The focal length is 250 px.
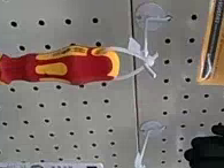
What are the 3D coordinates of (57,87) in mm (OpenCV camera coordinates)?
(-69, 4, 343)

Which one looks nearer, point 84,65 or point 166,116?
point 84,65

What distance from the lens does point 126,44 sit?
0.30 meters

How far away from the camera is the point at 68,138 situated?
39.9cm

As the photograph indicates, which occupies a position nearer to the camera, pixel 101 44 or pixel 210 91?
pixel 101 44

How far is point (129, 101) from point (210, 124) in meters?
0.14

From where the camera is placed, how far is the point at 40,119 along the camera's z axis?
14.81 inches

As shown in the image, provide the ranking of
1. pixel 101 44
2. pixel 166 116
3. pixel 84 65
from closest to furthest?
1. pixel 84 65
2. pixel 101 44
3. pixel 166 116

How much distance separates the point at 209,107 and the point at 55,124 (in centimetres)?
22.8

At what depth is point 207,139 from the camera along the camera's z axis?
0.31m

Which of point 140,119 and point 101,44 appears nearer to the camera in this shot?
point 101,44

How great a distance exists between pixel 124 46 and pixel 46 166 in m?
0.17

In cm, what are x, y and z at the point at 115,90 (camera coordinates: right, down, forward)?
(0.6, 0.8, 34.1)

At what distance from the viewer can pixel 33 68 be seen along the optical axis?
0.691 feet

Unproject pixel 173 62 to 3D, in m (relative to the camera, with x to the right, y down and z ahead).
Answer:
(0.078, -0.027, 0.310)

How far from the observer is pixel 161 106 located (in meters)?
0.35

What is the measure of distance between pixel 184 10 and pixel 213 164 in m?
0.20

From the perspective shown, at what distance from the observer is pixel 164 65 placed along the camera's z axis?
31.3cm

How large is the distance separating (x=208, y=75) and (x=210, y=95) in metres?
0.14

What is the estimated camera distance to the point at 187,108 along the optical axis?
0.35m

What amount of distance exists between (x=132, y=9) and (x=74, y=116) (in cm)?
17.9

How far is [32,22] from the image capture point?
28.9cm

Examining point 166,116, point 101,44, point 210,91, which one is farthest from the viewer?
point 166,116
